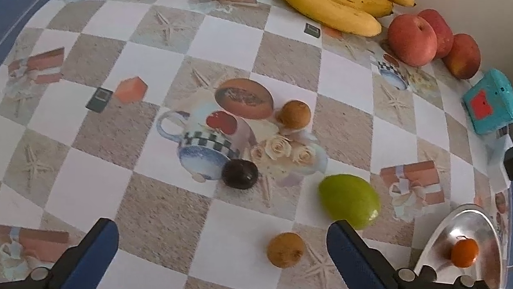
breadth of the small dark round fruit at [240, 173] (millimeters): 26
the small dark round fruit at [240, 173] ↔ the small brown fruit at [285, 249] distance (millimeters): 62
